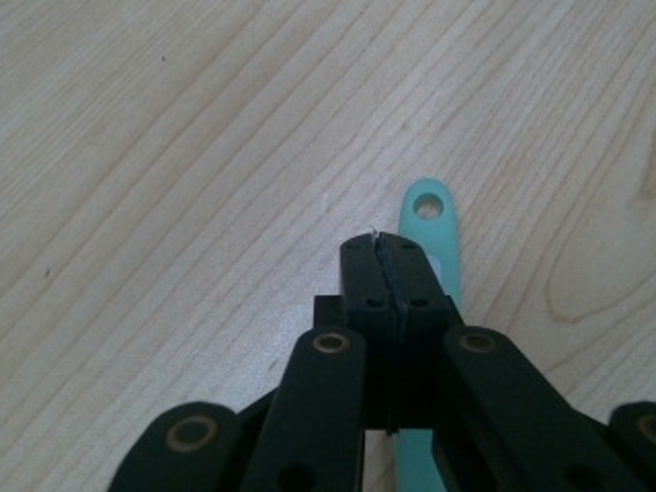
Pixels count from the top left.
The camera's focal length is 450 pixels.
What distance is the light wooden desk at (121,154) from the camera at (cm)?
14.6 cm
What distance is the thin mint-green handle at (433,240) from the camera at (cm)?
12.2 cm
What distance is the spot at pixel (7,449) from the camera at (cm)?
13.0 cm
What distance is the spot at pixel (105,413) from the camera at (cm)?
12.8 cm
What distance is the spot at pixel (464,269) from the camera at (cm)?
12.3 cm
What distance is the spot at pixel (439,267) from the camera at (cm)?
11.9 cm
